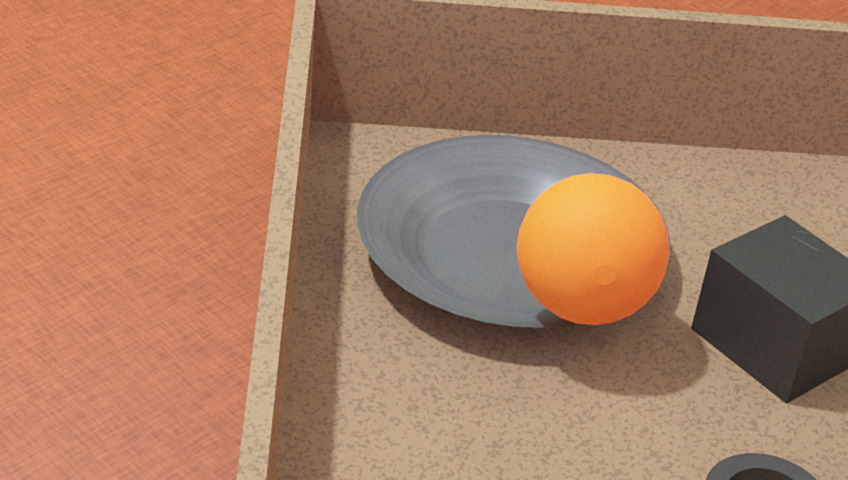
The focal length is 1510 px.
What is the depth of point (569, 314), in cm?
60.1
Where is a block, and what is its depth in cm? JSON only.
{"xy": [777, 307], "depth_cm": 60.8}
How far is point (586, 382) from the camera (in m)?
0.622
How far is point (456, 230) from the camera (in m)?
0.690
